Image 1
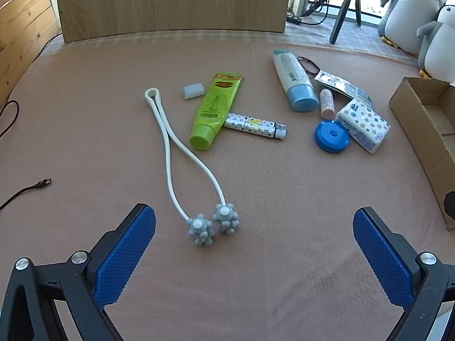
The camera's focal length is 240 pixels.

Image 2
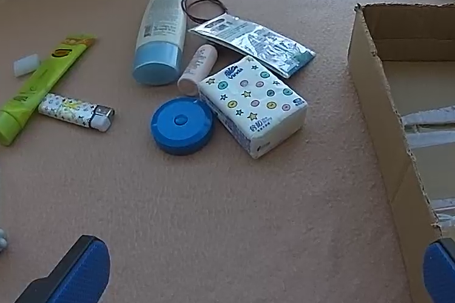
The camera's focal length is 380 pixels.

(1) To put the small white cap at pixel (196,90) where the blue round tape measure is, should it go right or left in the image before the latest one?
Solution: Right.
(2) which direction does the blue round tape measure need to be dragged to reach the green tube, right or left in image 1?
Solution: Left.
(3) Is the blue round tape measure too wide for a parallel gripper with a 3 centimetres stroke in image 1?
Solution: Yes.
